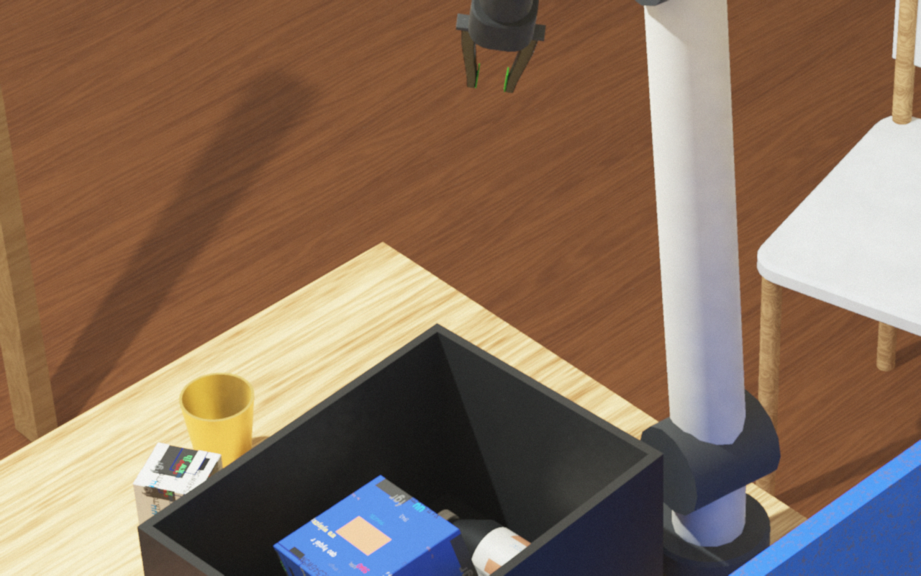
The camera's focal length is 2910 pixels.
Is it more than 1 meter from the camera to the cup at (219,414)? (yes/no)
yes

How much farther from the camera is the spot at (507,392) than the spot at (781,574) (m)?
about 0.50 meters

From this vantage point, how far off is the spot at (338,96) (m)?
about 5.10 meters

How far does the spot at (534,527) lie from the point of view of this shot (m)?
about 2.95 meters

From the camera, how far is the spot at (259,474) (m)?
about 2.79 meters

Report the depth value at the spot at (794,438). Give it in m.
about 4.34 meters

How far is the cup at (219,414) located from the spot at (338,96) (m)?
about 2.06 meters

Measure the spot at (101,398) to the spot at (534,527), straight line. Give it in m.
about 1.65 meters

